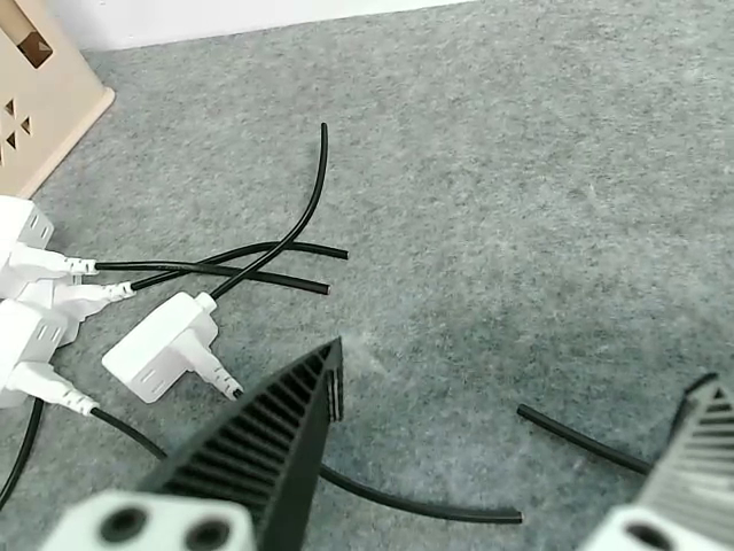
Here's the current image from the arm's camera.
How far does the point at [724, 141] lie from the point of view of this shot?
Answer:
26.0 centimetres.
Depth of the point at [487, 379] from the viewer?
Answer:
21.6 centimetres.
What distance separates the point at [125, 145] from the camera?
Answer:
38.1 centimetres.
If you measured from the camera, would the point at [614, 250] or the point at [414, 185] be closer?
Answer:
The point at [614, 250].
distance camera the point at [438, 401]
Answer:
21.6 centimetres.
Find the real distance, not the image one, between the point at [724, 141] and the point at [487, 379].
Answer:
17.5 centimetres.
Find the real distance, not the image one, between the point at [614, 250] and the point at [438, 401].
Answer:
10.7 centimetres.
Range to the point at [154, 335]?
Answer:
23.7 centimetres.
